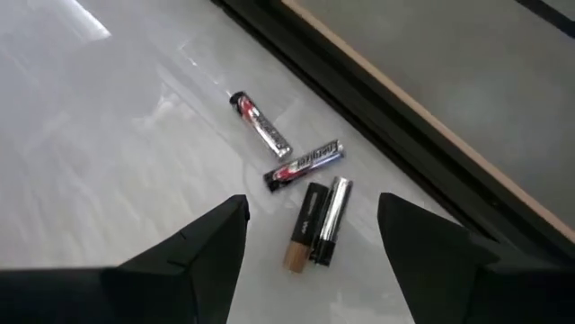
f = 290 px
Looking down the gripper's axis, the fingertips are behind the small loose group located at (308,216) by 30 mm.
Going by the hand-eye camera, the hand must shift toward the small loose group located at (308,216) down.
